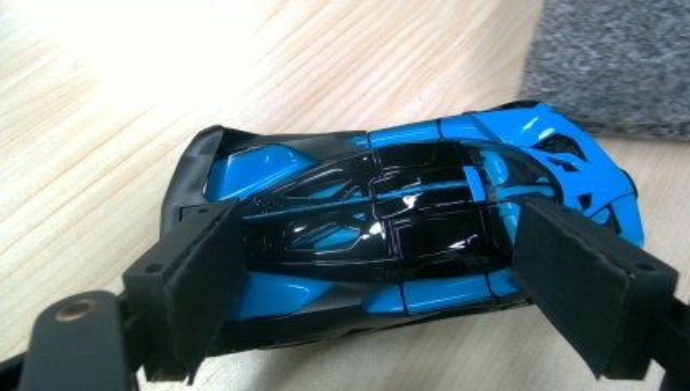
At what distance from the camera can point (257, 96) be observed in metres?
0.163

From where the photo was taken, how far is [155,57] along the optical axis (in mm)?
175

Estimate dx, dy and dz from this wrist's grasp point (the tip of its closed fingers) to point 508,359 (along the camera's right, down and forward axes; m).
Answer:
(0.044, 0.047, 0.003)

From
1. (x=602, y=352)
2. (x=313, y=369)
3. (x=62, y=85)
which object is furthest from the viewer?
(x=62, y=85)

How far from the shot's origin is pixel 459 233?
0.091 metres

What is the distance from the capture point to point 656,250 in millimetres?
131

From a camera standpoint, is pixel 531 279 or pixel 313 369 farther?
pixel 313 369

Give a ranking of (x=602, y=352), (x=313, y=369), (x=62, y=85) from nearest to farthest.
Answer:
1. (x=602, y=352)
2. (x=313, y=369)
3. (x=62, y=85)

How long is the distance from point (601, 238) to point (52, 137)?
0.202m

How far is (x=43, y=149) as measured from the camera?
15.3 cm

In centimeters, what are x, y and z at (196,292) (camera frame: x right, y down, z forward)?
(-2.8, 1.8, 6.6)

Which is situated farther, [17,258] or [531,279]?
[17,258]

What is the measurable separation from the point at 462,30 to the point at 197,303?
0.178 metres

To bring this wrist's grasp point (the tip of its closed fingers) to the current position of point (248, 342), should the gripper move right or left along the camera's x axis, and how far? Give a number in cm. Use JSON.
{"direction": "left", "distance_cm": 3.3}

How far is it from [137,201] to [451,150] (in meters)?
0.122

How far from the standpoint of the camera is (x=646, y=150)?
149mm

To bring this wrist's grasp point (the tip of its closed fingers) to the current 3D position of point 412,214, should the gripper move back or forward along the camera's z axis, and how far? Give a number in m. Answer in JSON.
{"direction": "back", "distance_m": 0.022}

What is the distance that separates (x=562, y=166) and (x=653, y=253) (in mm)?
63

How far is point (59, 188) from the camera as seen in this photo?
0.145 meters

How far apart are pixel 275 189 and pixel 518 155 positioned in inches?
2.81

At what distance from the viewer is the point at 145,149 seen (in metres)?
0.152

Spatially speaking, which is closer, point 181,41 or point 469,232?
point 469,232

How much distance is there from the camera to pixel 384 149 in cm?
10.3

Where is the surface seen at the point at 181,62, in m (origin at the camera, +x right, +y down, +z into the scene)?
(-0.081, -0.065, 0.173)

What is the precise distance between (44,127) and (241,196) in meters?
0.126

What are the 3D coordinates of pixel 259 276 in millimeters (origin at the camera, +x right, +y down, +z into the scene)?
(-22, 20, 89)

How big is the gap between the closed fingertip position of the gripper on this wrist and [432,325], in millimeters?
43
